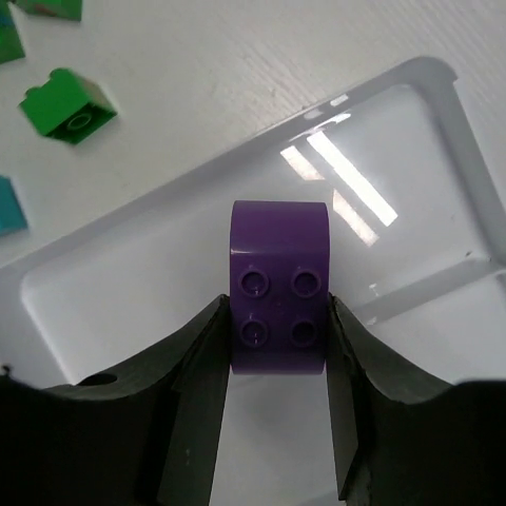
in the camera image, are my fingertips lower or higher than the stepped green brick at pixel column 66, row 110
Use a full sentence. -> The fingertips are lower in the camera image.
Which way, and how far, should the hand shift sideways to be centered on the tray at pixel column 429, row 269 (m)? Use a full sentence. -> The lateral move that lines the hand up with the tray at pixel column 429, row 269 is 0.082 m to the right.
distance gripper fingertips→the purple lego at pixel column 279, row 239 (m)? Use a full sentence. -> The Euclidean distance from the gripper fingertips to the purple lego at pixel column 279, row 239 is 0.032 m.
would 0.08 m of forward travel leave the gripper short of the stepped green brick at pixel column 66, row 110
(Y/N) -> Y.
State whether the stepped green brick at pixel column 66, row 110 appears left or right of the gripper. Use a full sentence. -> To center on the stepped green brick at pixel column 66, row 110, the arm must translate left.
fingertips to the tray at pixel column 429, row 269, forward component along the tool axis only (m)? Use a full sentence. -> The remaining forward travel before the fingers are even with the tray at pixel column 429, row 269 is 0.064 m.
